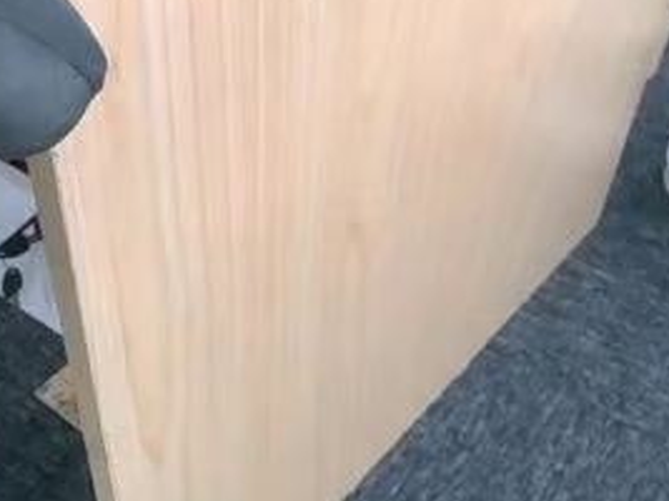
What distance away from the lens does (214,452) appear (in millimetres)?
560

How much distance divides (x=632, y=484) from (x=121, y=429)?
19.30 inches

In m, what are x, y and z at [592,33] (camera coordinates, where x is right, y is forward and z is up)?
(0.155, 0.747, 0.135)

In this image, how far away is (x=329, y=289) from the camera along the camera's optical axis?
1.922 feet

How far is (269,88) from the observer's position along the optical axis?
43.5 centimetres

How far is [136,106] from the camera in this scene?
1.203 feet

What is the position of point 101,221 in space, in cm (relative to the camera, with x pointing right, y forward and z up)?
(-8.3, 37.8, 1.1)

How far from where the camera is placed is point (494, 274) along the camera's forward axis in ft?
2.733

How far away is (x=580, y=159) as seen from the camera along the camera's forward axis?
87.1 cm

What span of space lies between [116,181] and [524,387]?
0.574 m

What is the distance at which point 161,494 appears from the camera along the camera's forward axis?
1.735 feet

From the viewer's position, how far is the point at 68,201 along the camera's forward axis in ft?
1.172

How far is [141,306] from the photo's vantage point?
429 mm

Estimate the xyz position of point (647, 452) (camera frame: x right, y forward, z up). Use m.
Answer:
(0.226, 0.859, -0.153)
